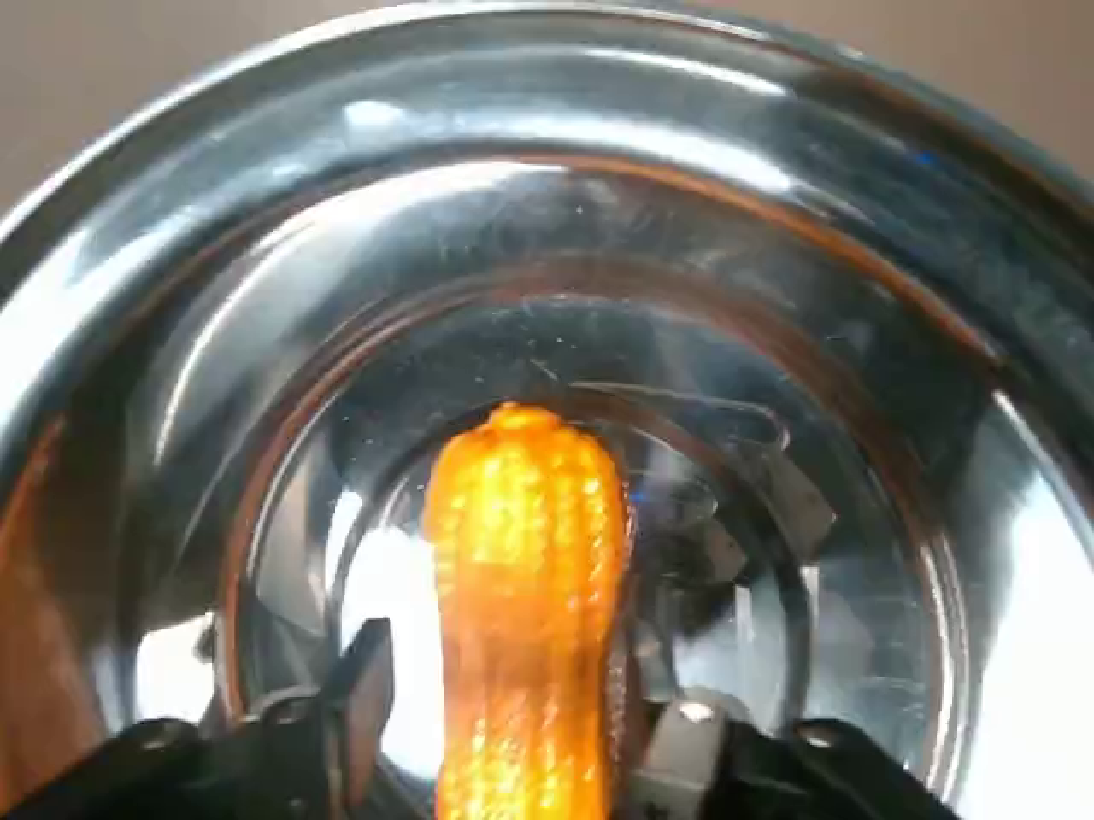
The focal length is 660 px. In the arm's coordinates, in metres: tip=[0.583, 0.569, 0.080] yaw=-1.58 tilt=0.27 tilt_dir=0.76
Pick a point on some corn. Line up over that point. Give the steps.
Corn: pixel (522, 583)
Where the gripper would land: (547, 607)
Gap right in the image ≈ -0.007 m
Gap up in the image ≈ 0.007 m
Image right, in the arm's axes = (cos(yaw), sin(yaw)) = (cos(-1.58), sin(-1.58)) = (-0.009, -1.000)
Image up, in the arm's axes = (-sin(yaw), cos(yaw)) = (1.000, -0.009)
Move = gap right * image right + gap up * image up = -0.007 * (-0.009, -1.000) + 0.007 * (1.000, -0.009) = (0.007, 0.007) m
Goal = tip + move = (0.583, 0.569) + (0.007, 0.007) = (0.590, 0.576) m
Distance to move = sqrt(0.007^2 + 0.007^2) = 0.010 m
Lined up before the move (within 0.02 m)? 0.010 < 0.02, so yes
